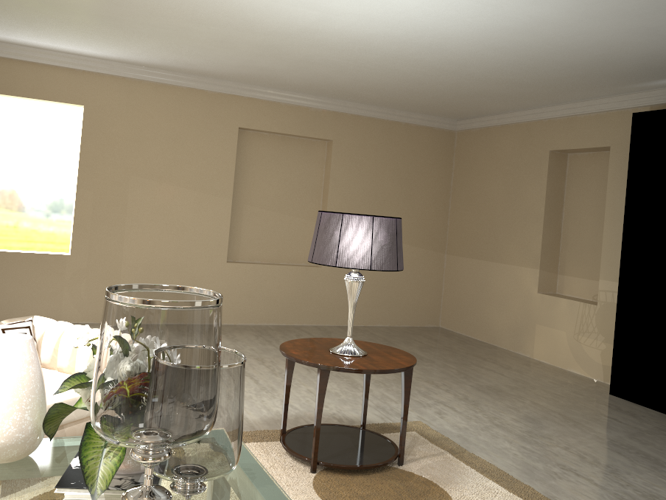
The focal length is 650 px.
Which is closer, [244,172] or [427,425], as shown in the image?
[427,425]

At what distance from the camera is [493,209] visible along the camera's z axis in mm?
6782

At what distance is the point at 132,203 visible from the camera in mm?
5966

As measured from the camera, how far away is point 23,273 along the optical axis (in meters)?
5.63

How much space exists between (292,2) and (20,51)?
302 centimetres

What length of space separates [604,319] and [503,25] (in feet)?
9.27

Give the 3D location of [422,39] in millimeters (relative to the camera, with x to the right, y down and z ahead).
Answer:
(587, -1376, 4203)

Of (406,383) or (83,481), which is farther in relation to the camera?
(406,383)

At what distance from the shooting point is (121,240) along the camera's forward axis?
234 inches

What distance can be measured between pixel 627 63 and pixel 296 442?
3288 mm

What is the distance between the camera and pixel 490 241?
6.82 m

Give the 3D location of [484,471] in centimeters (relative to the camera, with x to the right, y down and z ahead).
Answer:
(72, 106, 323)

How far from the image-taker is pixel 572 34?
3829 mm

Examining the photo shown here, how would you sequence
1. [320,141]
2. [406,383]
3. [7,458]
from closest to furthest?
[7,458] < [406,383] < [320,141]

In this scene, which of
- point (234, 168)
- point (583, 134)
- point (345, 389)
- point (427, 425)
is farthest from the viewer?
point (234, 168)

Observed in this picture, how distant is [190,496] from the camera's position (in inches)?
63.0

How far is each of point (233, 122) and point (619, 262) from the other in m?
3.69

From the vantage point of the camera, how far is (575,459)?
357 centimetres

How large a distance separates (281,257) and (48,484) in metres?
3.20

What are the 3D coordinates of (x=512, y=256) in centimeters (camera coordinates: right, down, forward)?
(177, 6, 650)

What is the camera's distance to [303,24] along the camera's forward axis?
409 cm

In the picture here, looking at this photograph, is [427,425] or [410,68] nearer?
[427,425]

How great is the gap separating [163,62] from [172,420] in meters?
4.93
